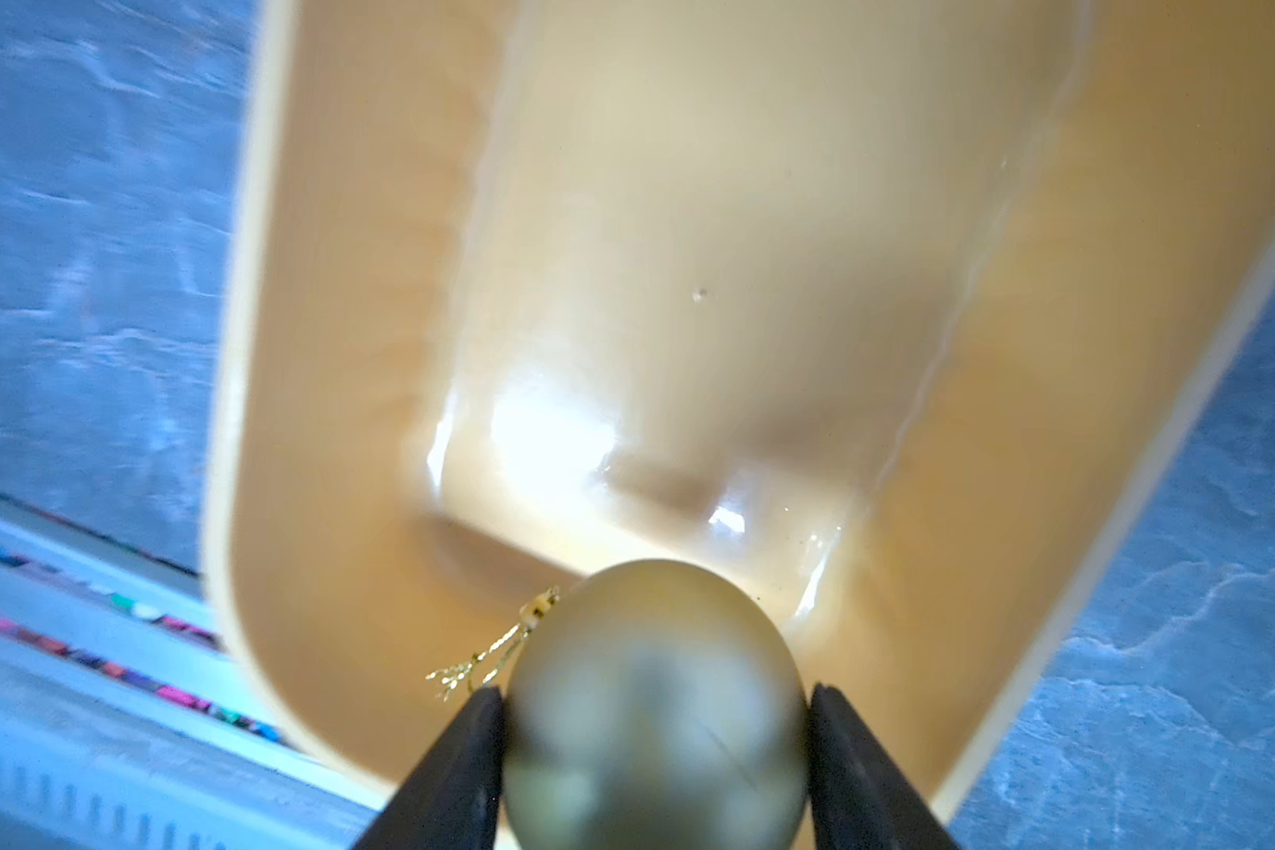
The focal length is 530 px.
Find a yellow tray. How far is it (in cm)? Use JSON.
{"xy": [782, 274], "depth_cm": 14.9}
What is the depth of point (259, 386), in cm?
10.3
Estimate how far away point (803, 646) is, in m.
0.172
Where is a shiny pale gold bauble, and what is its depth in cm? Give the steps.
Pixel: (657, 702)
Opposite edges: (508, 733), (804, 733)
Size in the image = 804 - 508 = 296 px
Actual size: about 4.8 cm
Depth = focal length * actual size / size in the image = 530 * 4.8 / 296 = 8.6 cm
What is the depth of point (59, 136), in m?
0.157
